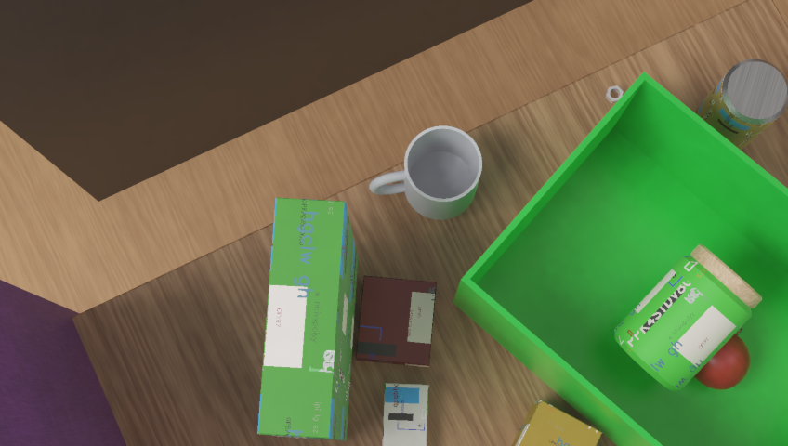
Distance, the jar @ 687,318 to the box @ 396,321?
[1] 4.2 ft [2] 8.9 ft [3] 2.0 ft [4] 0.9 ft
[4]
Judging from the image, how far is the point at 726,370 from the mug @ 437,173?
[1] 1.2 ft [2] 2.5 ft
[1]
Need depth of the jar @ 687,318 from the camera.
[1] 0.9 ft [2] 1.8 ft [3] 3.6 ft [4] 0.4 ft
[3]
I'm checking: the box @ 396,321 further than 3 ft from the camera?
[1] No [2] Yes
[2]
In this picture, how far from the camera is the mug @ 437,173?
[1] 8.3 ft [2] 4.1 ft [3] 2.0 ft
[2]
